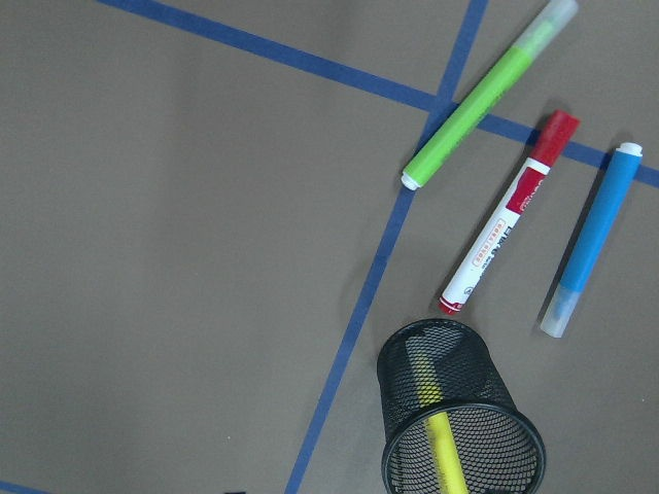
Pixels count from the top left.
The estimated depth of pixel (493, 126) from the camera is 11.6 inches.
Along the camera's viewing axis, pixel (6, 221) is 12.6 inches out.
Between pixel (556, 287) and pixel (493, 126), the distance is 4.8 inches.
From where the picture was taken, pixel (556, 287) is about 12.9 inches away.
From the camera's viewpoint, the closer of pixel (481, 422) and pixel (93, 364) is pixel (481, 422).
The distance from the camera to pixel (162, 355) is 13.9 inches.
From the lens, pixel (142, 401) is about 14.5 inches away.
